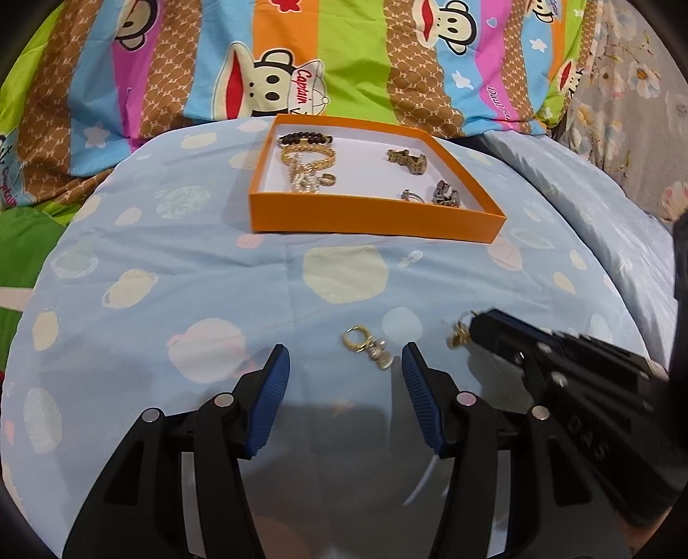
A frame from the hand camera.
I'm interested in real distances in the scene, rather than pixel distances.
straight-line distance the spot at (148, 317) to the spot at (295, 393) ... 96 mm
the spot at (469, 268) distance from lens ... 185 mm
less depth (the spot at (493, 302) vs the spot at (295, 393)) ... the spot at (295, 393)
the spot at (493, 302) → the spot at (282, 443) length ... 161 mm
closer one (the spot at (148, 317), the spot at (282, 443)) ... the spot at (282, 443)
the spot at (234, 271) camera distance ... 153 mm
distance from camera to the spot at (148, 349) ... 110 mm
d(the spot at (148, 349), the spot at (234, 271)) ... 72 mm
